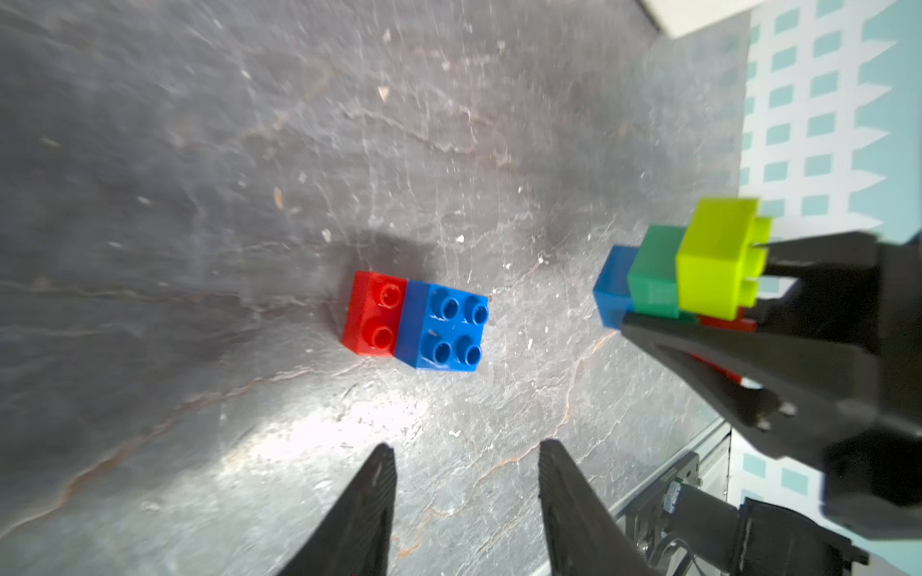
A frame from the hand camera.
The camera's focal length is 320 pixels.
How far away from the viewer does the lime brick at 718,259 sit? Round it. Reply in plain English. Roughly 5 inches from the viewpoint.
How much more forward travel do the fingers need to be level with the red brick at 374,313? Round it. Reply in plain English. Estimated 2 inches.
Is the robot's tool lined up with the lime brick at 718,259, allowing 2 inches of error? no
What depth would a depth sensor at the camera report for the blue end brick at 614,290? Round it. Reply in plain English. I'd estimate 6 inches.
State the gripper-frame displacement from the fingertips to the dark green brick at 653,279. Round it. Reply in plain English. 3 inches right, 1 inch up and 2 inches forward.
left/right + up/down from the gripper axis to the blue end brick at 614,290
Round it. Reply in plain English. I'd say 3 inches right and 0 inches up.
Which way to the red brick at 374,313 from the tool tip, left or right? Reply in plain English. Left, as far as I can tell.
